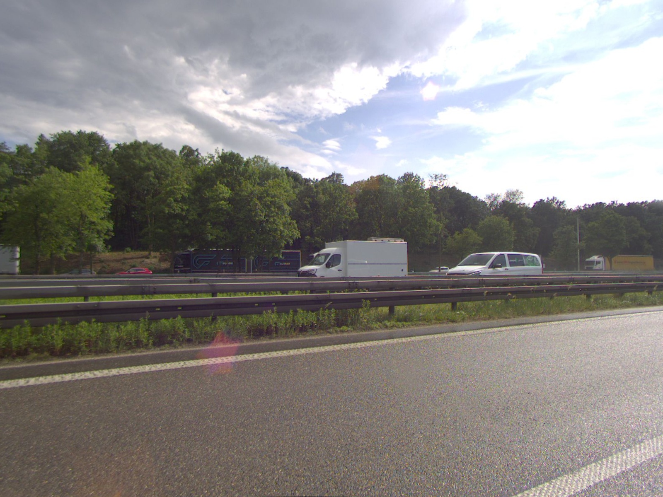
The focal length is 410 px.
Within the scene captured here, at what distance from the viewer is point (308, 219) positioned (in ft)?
217

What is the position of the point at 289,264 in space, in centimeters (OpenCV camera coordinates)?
(-628, 221, 6032)

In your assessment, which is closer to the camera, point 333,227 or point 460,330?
point 460,330

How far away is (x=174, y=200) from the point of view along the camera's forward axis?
35.3 meters

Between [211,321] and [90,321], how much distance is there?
5.94 feet

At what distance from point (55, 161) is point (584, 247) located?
8752cm

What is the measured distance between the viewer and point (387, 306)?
9209 millimetres

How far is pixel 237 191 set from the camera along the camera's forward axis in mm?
37009

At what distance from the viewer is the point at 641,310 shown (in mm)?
11428

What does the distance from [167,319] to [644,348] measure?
7653mm

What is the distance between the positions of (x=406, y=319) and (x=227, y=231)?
29838mm

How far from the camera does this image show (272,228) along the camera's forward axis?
3639cm

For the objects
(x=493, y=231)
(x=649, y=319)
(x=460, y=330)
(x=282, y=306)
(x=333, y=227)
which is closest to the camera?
(x=282, y=306)

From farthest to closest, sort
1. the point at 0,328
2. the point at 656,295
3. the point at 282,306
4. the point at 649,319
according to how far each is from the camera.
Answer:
the point at 656,295
the point at 649,319
the point at 282,306
the point at 0,328

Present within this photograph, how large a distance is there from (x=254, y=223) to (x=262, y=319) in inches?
1190

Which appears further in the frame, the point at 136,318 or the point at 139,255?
the point at 139,255

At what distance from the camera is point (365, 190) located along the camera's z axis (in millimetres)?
49943

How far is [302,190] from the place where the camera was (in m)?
69.9

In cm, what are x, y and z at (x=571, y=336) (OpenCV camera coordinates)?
(440, 156, 773)

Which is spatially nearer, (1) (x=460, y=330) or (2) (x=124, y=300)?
(2) (x=124, y=300)

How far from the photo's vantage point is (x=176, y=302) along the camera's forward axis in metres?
6.44

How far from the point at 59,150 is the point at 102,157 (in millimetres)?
6145

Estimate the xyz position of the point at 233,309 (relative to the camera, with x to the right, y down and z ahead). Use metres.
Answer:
(-1.70, 1.01, 6.96)
